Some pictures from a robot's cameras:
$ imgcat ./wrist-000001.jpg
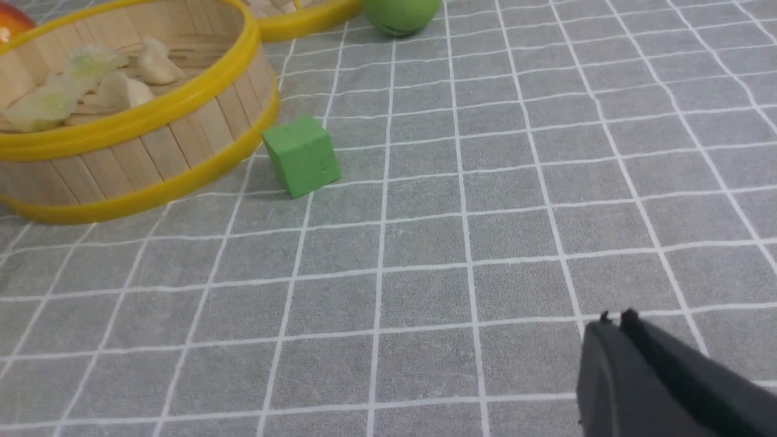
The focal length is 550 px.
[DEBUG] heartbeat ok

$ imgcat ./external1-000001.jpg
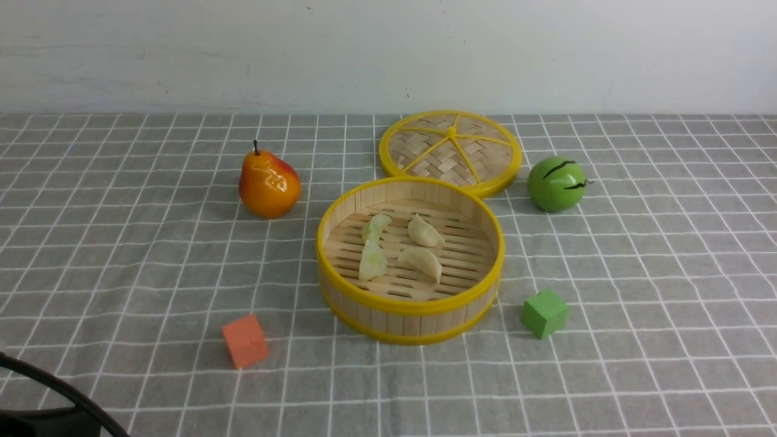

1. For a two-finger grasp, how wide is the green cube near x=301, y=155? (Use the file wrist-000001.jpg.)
About 3.9 centimeters.
